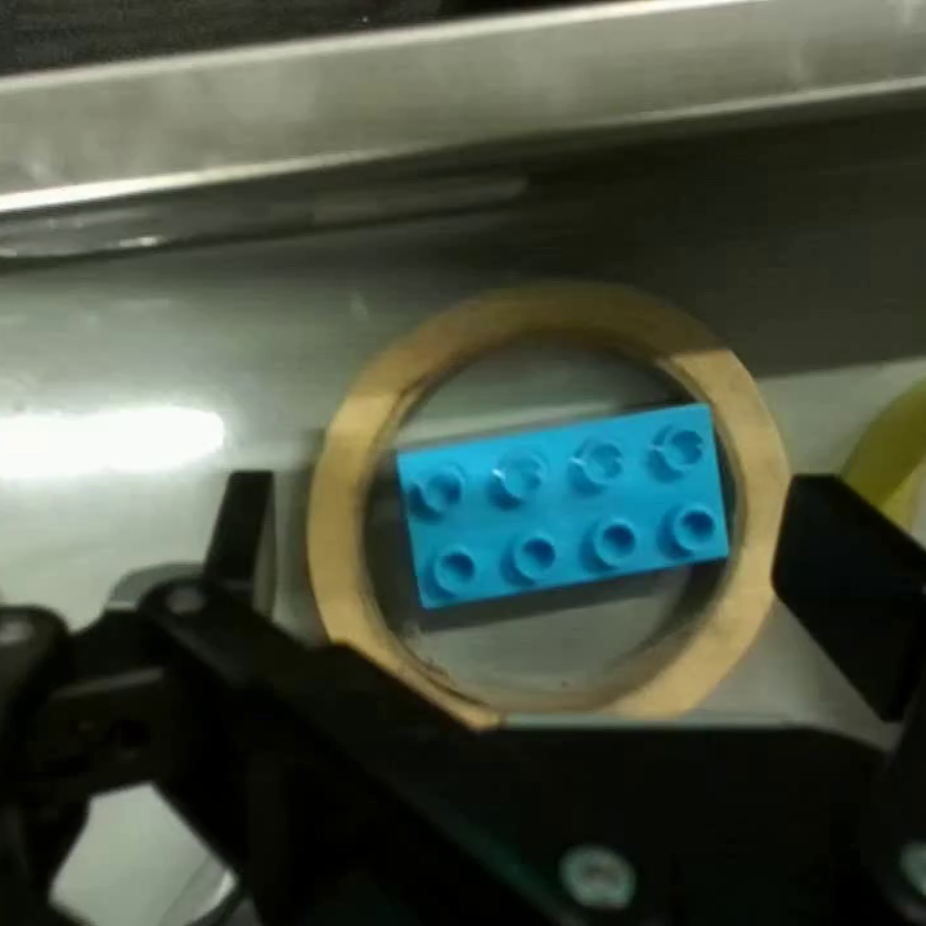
Query: depth from camera for the light-blue eight-stud toy brick
Give it in centimetres. Leave out the unit.
Result: 22.6
Query: Measure the width of the light-blue eight-stud toy brick from the image. Give it in centimetres. Leave out the unit.
Result: 3.9
Query: I'd like to know the distance between the open drawer @ column 305, row 130 and the light-blue eight-stud toy brick @ column 567, row 503. Give it in centimetres. Leave out the unit.
Result: 11.0
Query: Report the longest visible dimension of the light-blue eight-stud toy brick. Give it in centimetres. Leave out the unit.
Result: 7.6
Query: Please tell me the depth of the open drawer as seen from the camera. Give it in centimetres. Leave out the unit.
Result: 16.2
